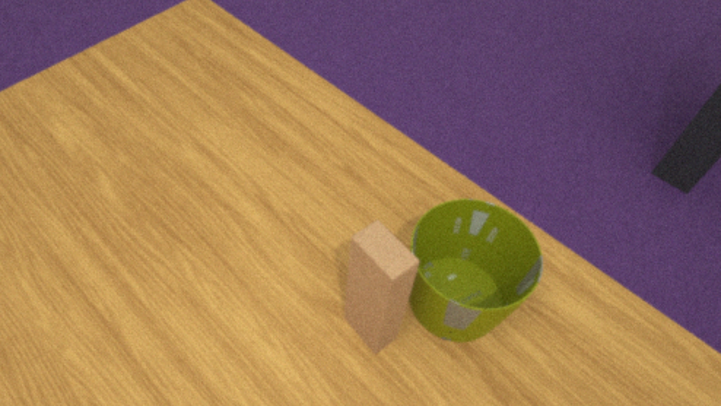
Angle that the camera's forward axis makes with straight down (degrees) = 37
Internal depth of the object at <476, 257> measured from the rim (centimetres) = 7.8
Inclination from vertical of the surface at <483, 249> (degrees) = 8
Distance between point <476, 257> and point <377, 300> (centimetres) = 14.9
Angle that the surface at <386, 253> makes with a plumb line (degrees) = 90
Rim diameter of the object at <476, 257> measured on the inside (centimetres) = 9.8
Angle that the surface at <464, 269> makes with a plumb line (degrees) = 88
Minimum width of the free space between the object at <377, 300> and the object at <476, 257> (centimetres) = 1.6
